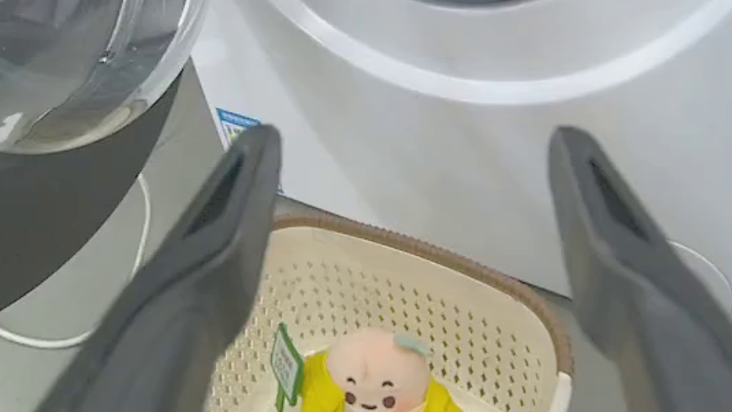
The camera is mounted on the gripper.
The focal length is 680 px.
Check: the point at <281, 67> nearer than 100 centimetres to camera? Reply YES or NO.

YES

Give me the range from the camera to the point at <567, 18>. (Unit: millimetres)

Estimated at 456 millimetres.

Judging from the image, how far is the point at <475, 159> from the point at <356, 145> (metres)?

~0.134 metres

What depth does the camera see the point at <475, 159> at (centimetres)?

About 57.7 centimetres from the camera.

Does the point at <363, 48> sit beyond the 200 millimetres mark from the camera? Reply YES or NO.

YES

